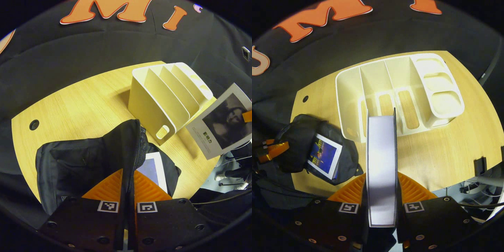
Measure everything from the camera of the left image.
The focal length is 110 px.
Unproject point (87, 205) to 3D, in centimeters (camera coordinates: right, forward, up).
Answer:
(-2.7, 5.5, -6.2)

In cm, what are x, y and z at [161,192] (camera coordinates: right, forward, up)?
(3.2, 7.9, -6.7)

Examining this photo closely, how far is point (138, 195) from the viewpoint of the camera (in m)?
0.078

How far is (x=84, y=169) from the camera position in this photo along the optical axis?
0.915ft

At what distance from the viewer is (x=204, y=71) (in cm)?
67.1

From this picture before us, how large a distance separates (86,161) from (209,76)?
1150mm

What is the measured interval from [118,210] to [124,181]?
4.5 centimetres

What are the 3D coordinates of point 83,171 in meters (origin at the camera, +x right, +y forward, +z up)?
(-0.121, 0.276, -0.145)

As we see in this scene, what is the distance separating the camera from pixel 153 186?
90 millimetres

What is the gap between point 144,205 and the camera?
0.193 ft

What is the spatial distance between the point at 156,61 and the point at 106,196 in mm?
864

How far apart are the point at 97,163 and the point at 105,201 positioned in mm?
240

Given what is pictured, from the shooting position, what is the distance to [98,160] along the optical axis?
29.1cm

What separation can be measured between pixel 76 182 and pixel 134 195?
0.853 ft

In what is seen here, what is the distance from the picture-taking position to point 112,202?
63mm

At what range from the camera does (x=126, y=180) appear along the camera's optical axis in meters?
0.100

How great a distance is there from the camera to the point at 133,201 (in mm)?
70
